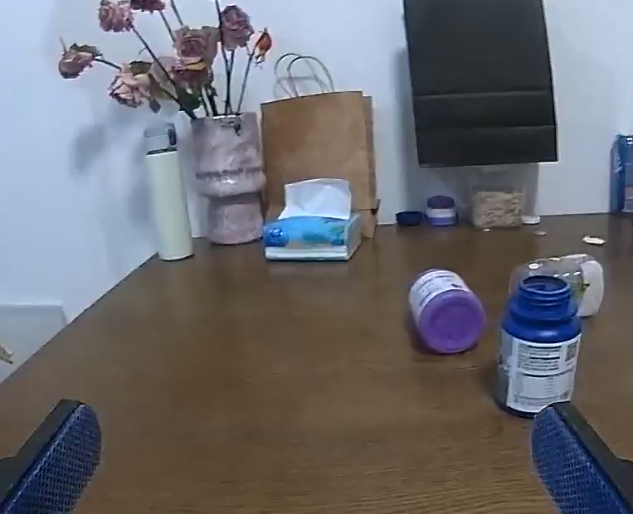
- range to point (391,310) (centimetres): 58
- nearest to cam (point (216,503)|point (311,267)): point (216,503)
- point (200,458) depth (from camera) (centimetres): 34
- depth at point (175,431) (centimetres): 37
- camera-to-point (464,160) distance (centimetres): 84
